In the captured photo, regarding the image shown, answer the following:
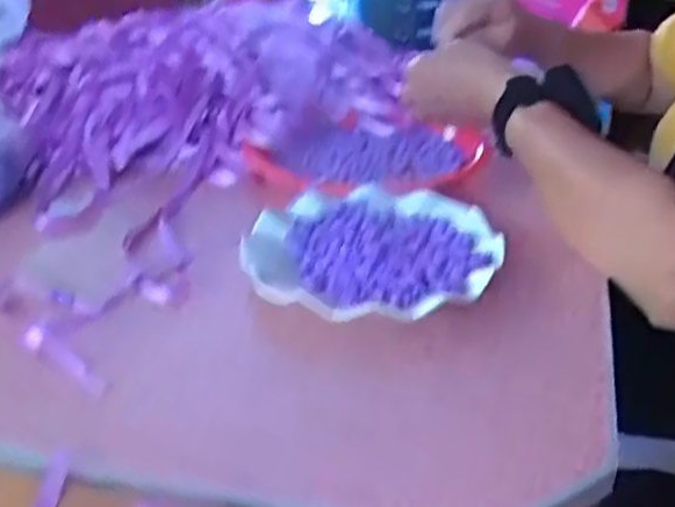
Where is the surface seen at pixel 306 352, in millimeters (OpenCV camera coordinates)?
(-20, 62, 502)

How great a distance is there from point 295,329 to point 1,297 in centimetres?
21.8

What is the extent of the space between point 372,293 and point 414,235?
0.095 metres

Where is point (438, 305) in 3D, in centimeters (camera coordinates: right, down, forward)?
(6.6, 3.4, 51.6)

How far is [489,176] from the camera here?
712mm

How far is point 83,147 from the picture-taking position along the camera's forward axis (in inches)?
30.27

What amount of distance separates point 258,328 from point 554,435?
19.4 centimetres

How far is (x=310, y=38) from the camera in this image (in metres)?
0.936

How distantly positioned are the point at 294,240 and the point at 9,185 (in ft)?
0.946

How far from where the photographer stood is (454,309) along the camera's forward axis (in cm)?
51.6

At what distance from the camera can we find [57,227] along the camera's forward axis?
2.193 ft

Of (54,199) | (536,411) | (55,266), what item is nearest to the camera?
(536,411)

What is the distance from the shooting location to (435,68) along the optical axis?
2.383ft

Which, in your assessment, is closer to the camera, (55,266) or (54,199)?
(55,266)

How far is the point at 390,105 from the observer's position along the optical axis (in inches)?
32.86

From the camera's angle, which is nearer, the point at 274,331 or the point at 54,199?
the point at 274,331

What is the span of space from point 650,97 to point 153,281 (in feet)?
2.254

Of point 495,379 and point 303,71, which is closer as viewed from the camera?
point 495,379

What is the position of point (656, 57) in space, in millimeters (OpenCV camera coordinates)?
(394, -241, 970)

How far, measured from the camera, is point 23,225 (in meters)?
0.666

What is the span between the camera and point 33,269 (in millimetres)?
598

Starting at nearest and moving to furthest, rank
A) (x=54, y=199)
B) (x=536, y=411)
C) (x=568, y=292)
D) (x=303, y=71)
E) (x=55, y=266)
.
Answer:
1. (x=536, y=411)
2. (x=568, y=292)
3. (x=55, y=266)
4. (x=54, y=199)
5. (x=303, y=71)

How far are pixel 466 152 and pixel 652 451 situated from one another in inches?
13.05
